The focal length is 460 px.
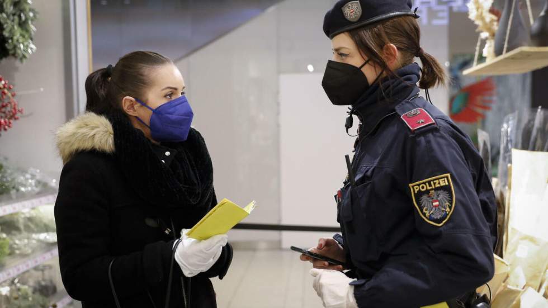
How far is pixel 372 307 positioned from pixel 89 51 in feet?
10.3

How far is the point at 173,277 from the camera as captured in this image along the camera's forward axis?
58.8 inches

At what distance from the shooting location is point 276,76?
3943mm

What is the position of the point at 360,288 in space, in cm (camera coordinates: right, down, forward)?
(21, 32, 112)

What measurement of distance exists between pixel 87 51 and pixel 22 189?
1282 millimetres

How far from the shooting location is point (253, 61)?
3.97 meters

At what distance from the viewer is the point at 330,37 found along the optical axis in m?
1.33

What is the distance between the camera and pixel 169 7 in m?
4.00

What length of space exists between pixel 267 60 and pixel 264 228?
1.44m

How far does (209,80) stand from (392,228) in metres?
3.11

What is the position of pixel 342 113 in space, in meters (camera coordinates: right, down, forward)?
(0.56, -0.34, 3.81)

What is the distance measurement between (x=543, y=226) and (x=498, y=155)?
202 centimetres

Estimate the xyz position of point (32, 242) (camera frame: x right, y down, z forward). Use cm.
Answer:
(-148, 54, 285)

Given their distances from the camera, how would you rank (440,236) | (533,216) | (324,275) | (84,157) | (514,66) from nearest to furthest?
1. (440,236)
2. (324,275)
3. (84,157)
4. (533,216)
5. (514,66)

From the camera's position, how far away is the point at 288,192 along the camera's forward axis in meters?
3.96

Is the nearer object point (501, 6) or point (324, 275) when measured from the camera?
point (324, 275)

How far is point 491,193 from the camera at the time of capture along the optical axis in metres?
1.20

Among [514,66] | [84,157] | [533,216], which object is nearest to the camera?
[84,157]

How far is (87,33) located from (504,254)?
3175 mm

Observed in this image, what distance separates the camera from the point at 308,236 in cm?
389

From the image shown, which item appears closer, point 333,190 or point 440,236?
point 440,236

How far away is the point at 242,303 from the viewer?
11.9 ft

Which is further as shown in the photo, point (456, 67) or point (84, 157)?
point (456, 67)
